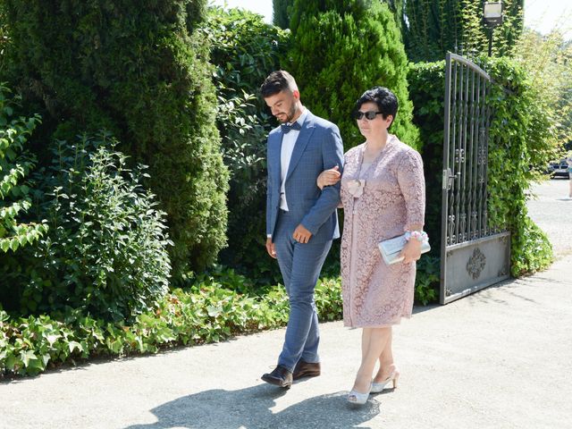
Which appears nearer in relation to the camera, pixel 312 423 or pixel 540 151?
pixel 312 423

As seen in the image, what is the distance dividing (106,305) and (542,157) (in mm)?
6447

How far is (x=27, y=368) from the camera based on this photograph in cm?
457

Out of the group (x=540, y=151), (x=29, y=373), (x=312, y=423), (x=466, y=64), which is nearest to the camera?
(x=312, y=423)

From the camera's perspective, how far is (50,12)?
231 inches

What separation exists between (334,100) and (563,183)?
26.6 m

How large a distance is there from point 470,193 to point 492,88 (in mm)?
1263

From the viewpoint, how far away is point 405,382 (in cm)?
452

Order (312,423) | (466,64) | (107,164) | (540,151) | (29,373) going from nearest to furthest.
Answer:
1. (312,423)
2. (29,373)
3. (107,164)
4. (466,64)
5. (540,151)

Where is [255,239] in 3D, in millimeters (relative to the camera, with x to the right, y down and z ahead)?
(-309, 255, 7406)

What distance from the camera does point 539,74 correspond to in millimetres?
9609

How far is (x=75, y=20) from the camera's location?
5918 mm

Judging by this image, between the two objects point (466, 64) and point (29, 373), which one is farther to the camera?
point (466, 64)

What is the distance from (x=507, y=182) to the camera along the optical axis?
27.6 feet

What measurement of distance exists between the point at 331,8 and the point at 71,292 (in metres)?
3.93

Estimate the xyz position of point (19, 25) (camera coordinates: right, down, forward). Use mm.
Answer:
(-2106, -1492, 5844)

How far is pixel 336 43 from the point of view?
23.9 ft

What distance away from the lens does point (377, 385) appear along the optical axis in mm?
4281

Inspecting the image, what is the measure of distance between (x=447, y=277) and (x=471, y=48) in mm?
3751

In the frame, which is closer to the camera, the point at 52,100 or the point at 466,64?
the point at 52,100

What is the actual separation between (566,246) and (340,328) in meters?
6.95

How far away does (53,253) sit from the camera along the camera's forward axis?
16.7ft

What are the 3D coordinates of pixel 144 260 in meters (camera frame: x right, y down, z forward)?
(-1.02, 0.33, 5.33)
